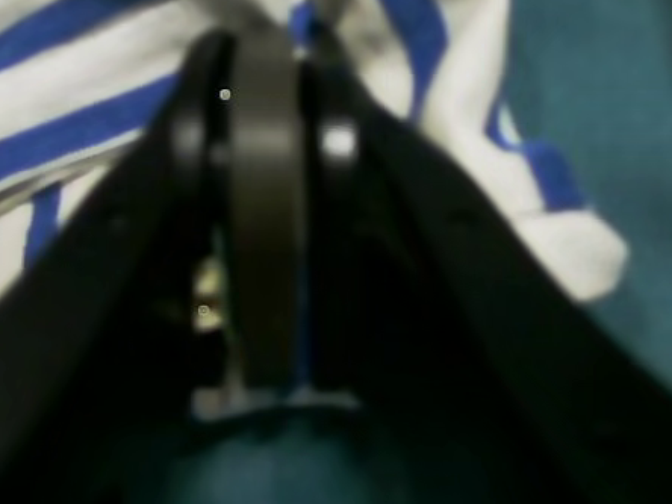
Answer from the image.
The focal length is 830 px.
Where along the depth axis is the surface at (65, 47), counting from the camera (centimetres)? about 11.7cm
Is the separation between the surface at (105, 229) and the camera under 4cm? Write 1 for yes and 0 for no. 0
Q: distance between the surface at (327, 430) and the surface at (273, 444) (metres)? about 0.009m
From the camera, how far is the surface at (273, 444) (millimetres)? about 116mm
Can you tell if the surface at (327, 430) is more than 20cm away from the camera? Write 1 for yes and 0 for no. 0
